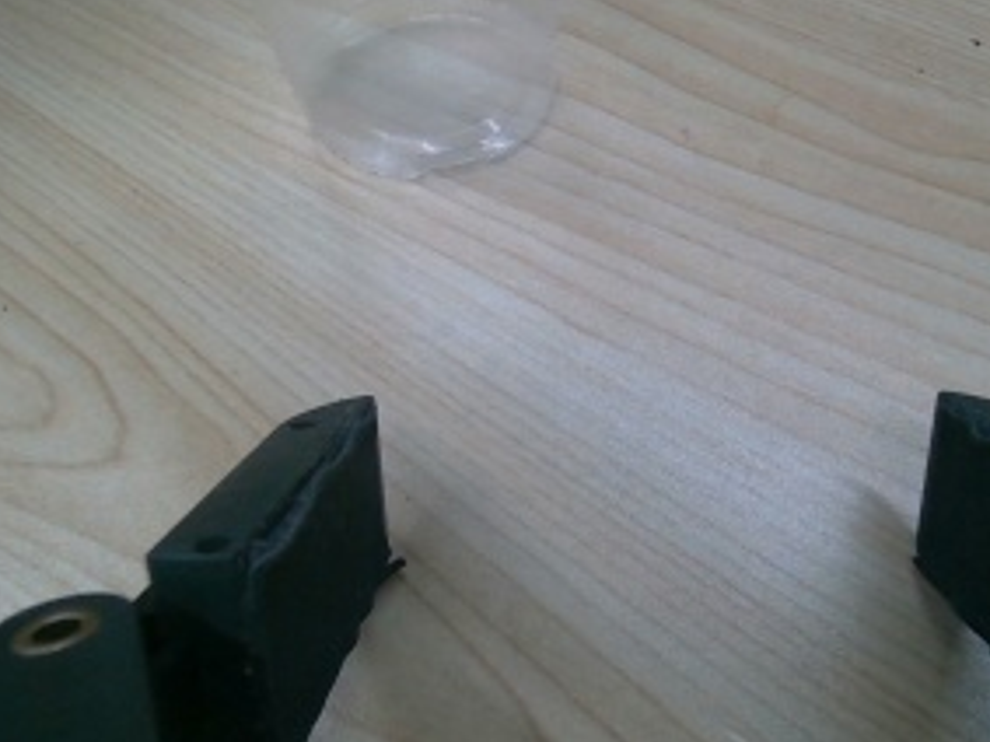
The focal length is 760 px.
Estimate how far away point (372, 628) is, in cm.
9.8
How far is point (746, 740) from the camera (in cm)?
9.1
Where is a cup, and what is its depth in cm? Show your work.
Pixel: (411, 43)
Edges: (285, 71), (550, 71)
Size in the image = 550 − 285 = 265 px
Actual size ≈ 5.1 cm
Distance = focal length × actual size / size in the image = 760 × 5.1 / 265 = 14.6 cm
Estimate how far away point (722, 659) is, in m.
0.096
